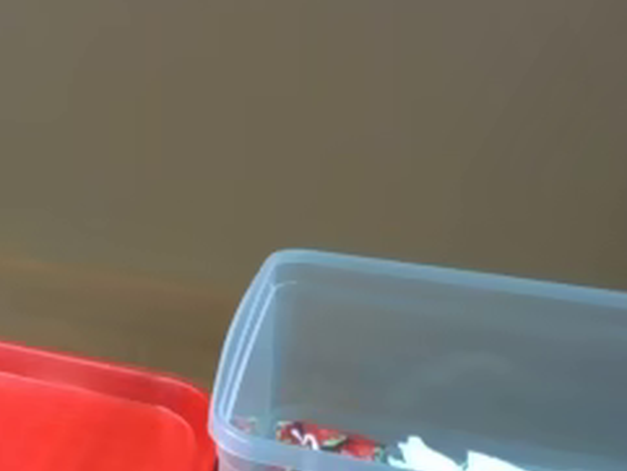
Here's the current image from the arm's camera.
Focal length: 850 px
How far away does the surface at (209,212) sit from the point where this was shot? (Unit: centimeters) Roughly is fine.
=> 62
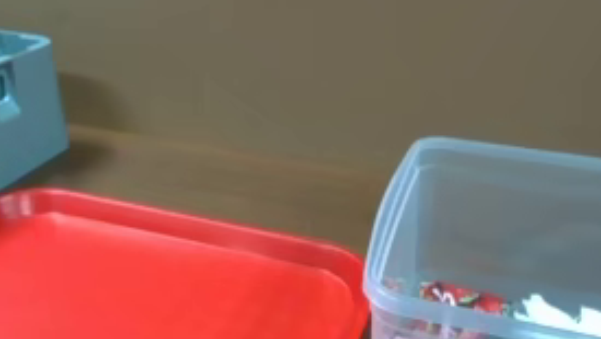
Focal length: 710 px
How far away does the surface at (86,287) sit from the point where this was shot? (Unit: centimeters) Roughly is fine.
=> 44
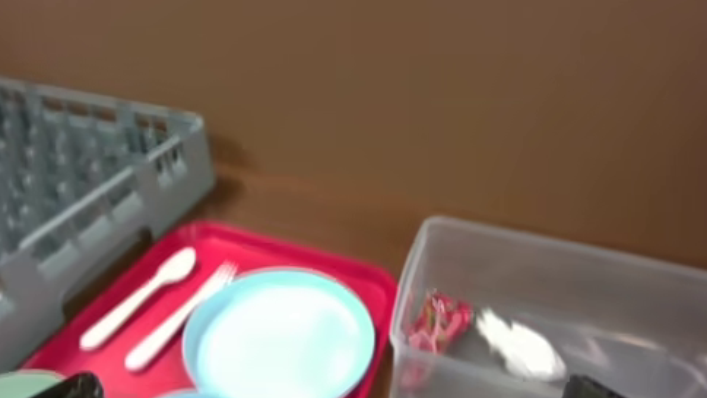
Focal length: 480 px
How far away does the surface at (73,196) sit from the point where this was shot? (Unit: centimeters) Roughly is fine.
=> 61
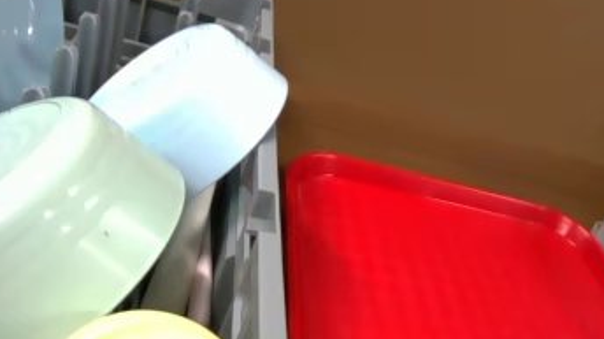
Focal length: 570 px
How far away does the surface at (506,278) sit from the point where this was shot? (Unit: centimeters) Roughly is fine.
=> 43
